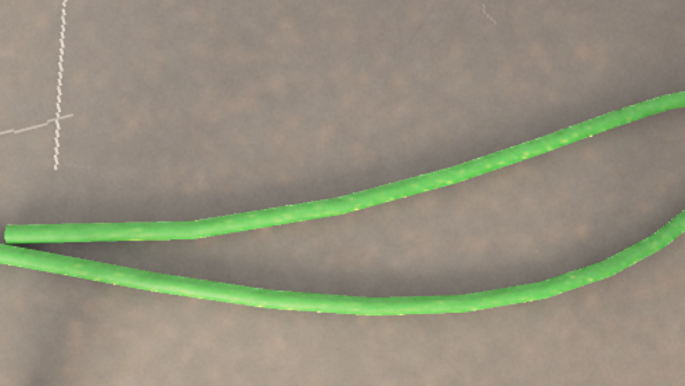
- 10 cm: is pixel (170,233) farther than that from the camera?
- Yes.
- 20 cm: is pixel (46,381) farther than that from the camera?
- No.
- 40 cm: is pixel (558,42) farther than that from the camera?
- No.
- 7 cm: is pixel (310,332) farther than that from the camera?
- Yes.
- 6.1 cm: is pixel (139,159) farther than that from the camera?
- Yes.
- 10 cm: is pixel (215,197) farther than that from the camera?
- Yes.
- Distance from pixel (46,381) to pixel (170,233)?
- Approximately 4.0 cm.
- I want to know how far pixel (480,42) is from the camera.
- Approximately 17.1 cm.
